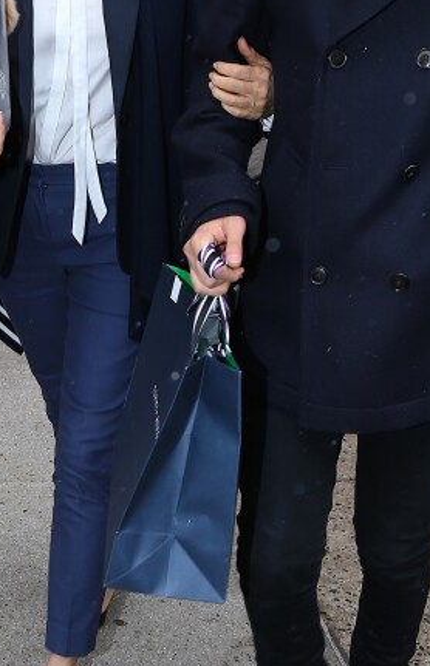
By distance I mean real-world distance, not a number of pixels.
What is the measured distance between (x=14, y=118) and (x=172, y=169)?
1.15 feet

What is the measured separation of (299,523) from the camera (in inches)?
95.2

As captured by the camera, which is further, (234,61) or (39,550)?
(39,550)

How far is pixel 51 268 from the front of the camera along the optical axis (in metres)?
2.90

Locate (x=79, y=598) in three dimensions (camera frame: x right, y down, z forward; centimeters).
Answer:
(-29, 56, 286)

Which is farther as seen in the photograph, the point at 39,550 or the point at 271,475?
the point at 39,550

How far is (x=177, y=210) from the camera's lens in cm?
281

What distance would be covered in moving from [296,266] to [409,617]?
0.76m

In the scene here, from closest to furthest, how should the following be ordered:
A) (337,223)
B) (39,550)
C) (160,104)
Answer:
1. (337,223)
2. (160,104)
3. (39,550)

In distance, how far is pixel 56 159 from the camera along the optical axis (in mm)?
2785

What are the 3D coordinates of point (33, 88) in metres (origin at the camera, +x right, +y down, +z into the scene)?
(-0.38, -0.51, 2.72)

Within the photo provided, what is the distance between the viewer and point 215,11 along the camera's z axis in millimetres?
2310

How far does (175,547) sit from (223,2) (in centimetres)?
96

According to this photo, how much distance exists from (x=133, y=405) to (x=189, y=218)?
0.38 metres

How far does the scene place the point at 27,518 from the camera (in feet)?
12.7

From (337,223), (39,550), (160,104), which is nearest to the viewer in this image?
(337,223)

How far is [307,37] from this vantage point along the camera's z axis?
2.16 metres

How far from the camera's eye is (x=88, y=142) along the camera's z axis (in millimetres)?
2740

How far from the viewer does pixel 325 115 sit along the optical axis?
2.15m

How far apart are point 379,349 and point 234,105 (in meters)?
0.51

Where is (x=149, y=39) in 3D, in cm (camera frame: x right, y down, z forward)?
(-14, -62, 272)

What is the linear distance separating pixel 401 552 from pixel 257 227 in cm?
68

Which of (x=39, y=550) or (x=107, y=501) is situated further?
(x=39, y=550)
